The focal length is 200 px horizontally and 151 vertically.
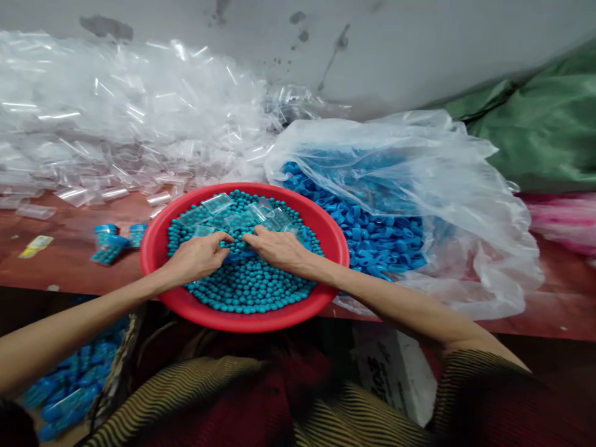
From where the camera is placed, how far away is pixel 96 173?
0.382 m

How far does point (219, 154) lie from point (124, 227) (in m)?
0.314

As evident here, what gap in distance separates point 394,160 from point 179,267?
549 millimetres

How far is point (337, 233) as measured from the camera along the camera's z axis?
377 millimetres

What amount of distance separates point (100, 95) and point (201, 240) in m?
0.515

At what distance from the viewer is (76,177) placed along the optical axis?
341mm

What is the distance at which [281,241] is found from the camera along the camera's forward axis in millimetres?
294

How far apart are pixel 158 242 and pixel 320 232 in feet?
0.959

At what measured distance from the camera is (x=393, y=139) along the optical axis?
18.30 inches

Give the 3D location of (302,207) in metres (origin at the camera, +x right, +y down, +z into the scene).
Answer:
(0.007, -0.045, 0.412)

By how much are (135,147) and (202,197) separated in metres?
0.314

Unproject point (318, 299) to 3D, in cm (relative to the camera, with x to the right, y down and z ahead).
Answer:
(2.8, 14.6, 29.6)

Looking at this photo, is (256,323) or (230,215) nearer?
(256,323)

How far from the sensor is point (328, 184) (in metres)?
0.463

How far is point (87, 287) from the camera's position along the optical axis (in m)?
0.272

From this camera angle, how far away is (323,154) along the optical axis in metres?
0.396

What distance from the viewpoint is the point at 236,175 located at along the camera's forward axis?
1.469 feet

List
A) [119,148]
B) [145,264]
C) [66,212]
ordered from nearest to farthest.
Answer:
[145,264], [66,212], [119,148]

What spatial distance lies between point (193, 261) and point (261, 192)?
236mm

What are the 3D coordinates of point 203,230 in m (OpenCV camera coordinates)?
(-0.177, 0.018, 0.338)

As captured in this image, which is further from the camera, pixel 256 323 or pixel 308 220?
pixel 308 220

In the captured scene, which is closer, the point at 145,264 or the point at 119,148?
the point at 145,264

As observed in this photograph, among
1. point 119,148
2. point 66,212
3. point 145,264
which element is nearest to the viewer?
point 145,264
